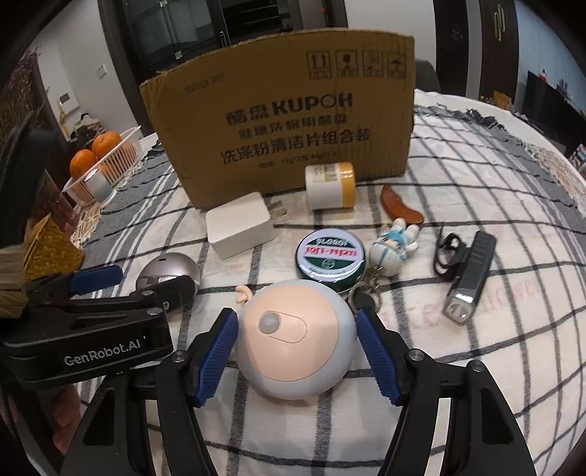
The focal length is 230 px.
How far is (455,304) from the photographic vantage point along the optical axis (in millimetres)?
113

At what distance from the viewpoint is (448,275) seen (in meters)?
0.136

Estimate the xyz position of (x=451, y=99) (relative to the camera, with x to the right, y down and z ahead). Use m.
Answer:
(0.455, -0.450, 0.432)

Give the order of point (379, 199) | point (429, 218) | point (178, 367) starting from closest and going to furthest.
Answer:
point (178, 367) < point (429, 218) < point (379, 199)

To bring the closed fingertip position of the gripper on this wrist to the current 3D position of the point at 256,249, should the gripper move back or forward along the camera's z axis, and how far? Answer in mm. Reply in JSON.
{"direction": "forward", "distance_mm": 57}

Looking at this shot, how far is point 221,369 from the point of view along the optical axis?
0.084 meters

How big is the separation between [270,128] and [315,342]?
161mm

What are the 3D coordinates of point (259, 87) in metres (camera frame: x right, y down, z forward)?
(-0.028, -0.124, 0.135)

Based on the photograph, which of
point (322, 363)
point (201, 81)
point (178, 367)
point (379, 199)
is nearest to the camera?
point (178, 367)

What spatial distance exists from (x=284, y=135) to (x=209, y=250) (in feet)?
0.397

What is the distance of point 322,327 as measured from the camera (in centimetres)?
10.4

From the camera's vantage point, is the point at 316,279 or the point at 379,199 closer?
the point at 316,279

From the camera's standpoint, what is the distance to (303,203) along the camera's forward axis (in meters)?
0.212

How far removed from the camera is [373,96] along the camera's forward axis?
0.470 ft

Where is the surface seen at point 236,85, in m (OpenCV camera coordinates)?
(-0.046, -0.125, 0.131)

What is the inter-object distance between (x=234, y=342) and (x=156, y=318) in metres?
0.042

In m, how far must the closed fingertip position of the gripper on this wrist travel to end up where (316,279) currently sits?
0.025

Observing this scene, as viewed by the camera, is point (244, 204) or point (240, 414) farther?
point (244, 204)

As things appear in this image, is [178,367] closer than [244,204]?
Yes

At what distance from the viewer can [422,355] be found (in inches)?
2.74

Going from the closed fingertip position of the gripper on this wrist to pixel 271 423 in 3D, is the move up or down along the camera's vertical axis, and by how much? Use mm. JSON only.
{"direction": "down", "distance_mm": 64}

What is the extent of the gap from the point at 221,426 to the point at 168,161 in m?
0.428

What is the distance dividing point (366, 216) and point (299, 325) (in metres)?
0.124

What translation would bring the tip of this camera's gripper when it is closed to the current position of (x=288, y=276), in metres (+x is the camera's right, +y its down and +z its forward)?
(-0.007, -0.019, 0.037)

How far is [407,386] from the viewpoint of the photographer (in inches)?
2.37

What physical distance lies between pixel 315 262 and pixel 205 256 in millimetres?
103

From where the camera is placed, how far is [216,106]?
0.469 ft
